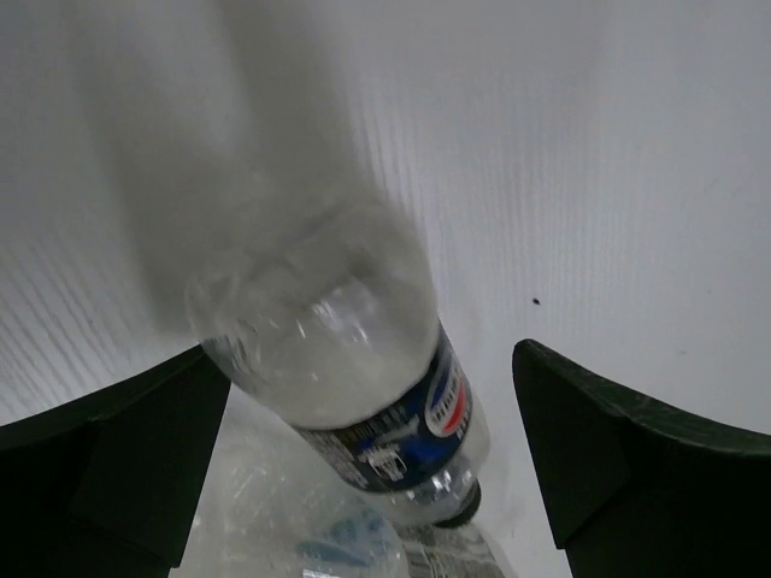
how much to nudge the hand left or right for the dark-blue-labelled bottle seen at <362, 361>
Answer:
left: 0.001 meters
